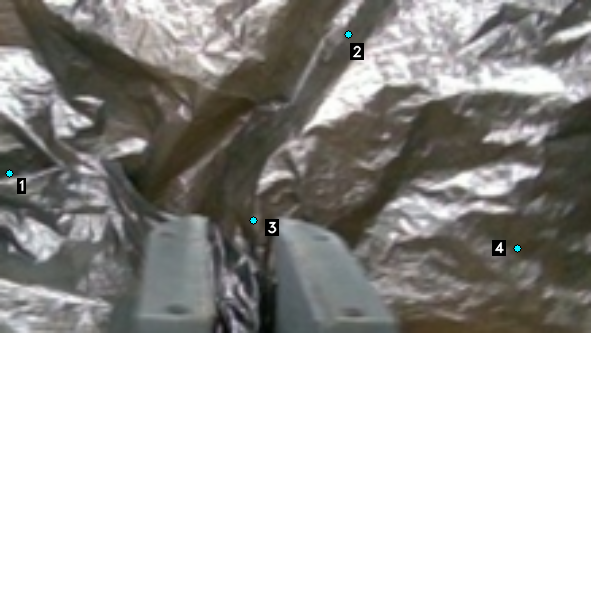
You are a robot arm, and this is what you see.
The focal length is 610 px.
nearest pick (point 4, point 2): point 4
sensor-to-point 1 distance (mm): 127
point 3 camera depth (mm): 114
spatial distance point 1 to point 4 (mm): 102
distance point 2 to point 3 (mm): 42
